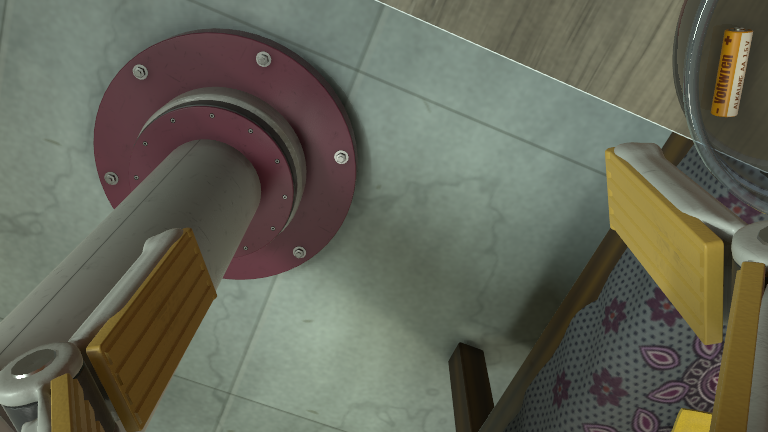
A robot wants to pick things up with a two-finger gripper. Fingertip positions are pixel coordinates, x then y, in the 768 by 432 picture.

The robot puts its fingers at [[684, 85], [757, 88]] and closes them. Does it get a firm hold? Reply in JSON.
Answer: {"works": true}

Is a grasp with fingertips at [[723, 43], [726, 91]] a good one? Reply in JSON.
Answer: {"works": false, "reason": "too_narrow"}

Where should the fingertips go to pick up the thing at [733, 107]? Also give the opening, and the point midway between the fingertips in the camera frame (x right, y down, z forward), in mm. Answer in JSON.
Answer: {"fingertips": [[694, 71], [754, 68]], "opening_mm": 35, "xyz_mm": [203, -87, 367]}

